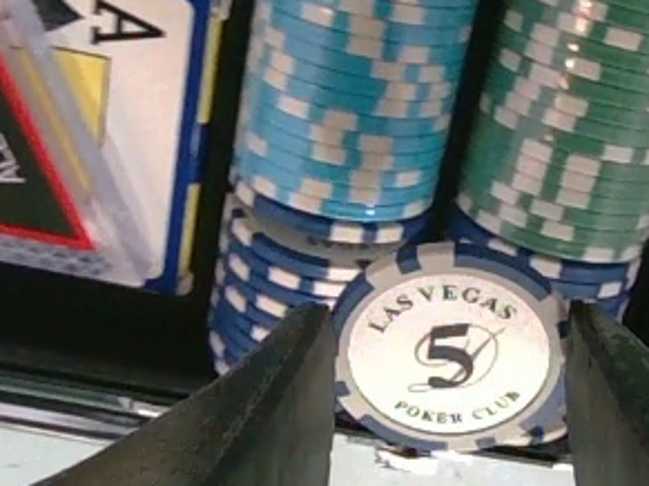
Q: Now determine: point (616, 364) or point (175, 23), which is farther from the camera?
A: point (175, 23)
Q: What's the depth to point (317, 3), in cm? A rough figure will do. Number only.
A: 16
Q: quick q: point (273, 70) under 8.2 cm from the cam?
A: No.
Q: Give me the range from the camera to point (90, 47). Give it in cm. A rough figure will do. Number only.
A: 19
Q: How far is point (279, 186) from me, looking through this camera, in cm? A rough figure will do. Number only.
A: 18
Q: the depth at point (212, 331), in cm? A rough figure will do. Number only.
A: 20
Q: I want to know how far point (212, 331) is from point (175, 23). Give it in cm. A rough figure will do. Number only.
A: 6
